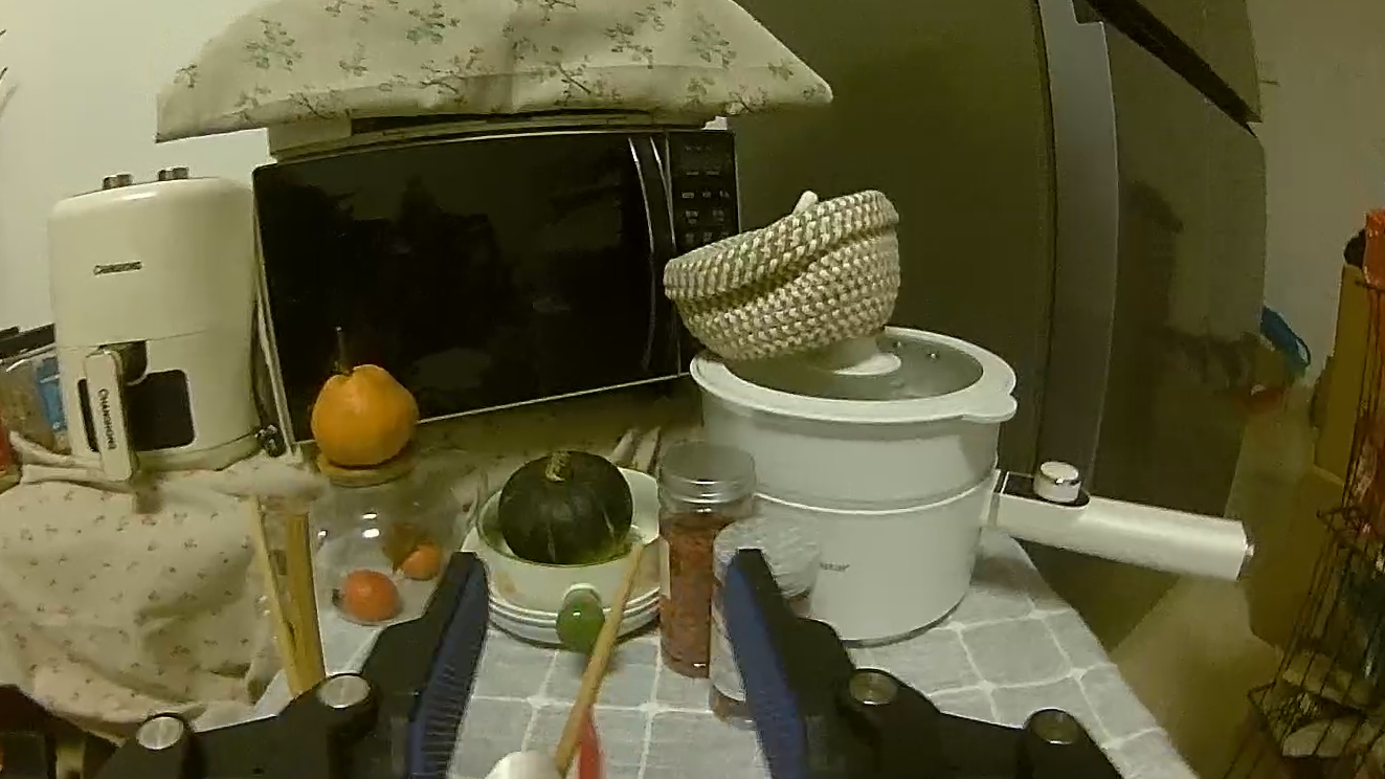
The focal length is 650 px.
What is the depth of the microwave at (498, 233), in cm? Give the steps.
Actual size ≈ 23.8 cm
Endpoints: (482, 134), (527, 401)
Size in the image = √((527 − 482)² + (401 − 134)²) = 271 px
Distance from the camera = focal length × actual size / size in the image = 650 × 23.8 / 271 = 57.1 cm
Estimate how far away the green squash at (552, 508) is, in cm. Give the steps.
Actual size ≈ 9.6 cm
Endpoints: (498, 508), (632, 508)
Size in the image = 632 − 498 = 134 px
Distance from the camera = focal length × actual size / size in the image = 650 × 9.6 / 134 = 46.6 cm
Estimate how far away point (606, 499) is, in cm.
45.1
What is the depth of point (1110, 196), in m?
0.388
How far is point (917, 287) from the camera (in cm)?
62.8
